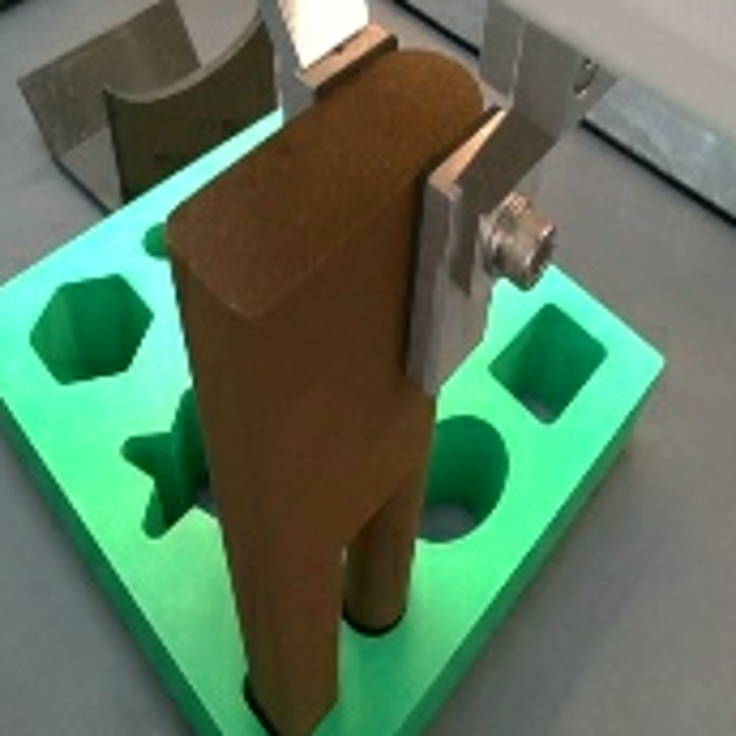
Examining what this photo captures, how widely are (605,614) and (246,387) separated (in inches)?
9.54

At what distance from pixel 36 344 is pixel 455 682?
215mm

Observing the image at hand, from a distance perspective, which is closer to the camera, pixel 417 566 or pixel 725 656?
pixel 417 566

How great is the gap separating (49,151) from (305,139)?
14.71 inches

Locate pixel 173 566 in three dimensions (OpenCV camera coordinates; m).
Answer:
(-0.071, 0.055, 0.239)

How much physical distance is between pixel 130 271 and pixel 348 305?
0.222 metres

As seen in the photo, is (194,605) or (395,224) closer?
(395,224)

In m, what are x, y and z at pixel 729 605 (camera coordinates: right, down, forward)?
(0.169, 0.083, 0.311)

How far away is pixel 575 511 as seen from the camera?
0.312 meters

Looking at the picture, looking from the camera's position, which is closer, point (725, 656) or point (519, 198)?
point (519, 198)

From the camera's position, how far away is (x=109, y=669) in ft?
0.876

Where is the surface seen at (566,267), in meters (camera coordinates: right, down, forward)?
(0.123, -0.046, 0.422)

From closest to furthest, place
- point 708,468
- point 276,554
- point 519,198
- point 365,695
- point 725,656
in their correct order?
point 519,198 → point 276,554 → point 365,695 → point 725,656 → point 708,468

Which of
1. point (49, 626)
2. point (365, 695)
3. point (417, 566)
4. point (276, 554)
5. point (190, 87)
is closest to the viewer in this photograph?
point (276, 554)

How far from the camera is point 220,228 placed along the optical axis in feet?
0.373

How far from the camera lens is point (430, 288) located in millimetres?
130

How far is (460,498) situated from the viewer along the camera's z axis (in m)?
0.318

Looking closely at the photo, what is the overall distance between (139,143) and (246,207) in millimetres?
284

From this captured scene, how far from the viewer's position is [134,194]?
383 millimetres

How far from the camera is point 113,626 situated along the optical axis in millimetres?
277

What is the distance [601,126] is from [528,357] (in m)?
0.212

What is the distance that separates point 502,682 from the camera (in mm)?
281

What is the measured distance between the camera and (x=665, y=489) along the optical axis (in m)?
0.341
